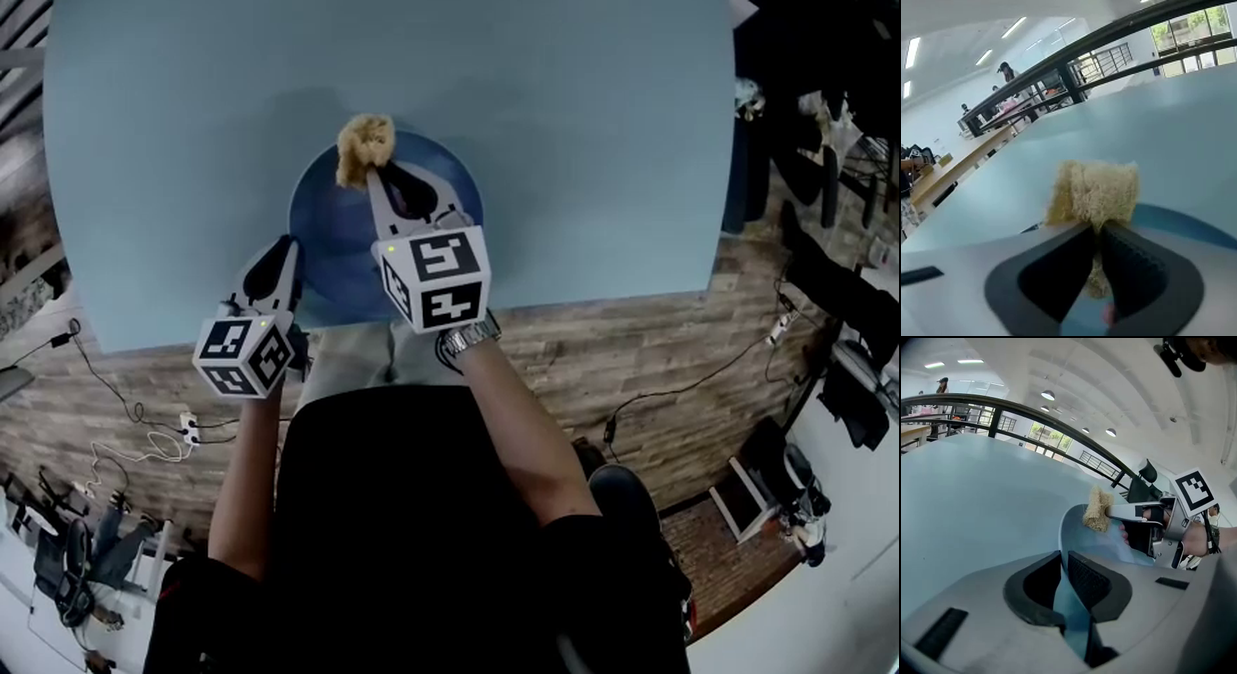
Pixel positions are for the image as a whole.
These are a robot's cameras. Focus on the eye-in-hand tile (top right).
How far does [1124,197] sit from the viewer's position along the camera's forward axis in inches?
4.03

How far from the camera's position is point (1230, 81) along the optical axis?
0.245 m

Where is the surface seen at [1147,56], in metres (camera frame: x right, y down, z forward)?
(2.934, -4.221, 5.154)

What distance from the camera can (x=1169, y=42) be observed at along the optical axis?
4.453 m

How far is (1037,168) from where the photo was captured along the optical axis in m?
0.365

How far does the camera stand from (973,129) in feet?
5.900

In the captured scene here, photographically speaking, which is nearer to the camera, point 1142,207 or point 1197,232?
point 1197,232

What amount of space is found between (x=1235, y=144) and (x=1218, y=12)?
7.219 metres

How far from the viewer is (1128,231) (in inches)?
3.49

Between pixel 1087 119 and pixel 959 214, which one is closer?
pixel 959 214

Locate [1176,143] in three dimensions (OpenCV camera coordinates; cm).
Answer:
(15.1, -3.0, 21.1)

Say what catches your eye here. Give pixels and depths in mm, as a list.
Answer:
- sponge (1093, 192): 105 mm

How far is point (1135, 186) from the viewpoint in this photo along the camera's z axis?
0.103 meters

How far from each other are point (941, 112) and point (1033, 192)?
6.342 metres

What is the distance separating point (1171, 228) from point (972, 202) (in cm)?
40.6

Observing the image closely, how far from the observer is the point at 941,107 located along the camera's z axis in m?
4.762

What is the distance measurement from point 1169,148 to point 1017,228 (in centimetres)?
23.9
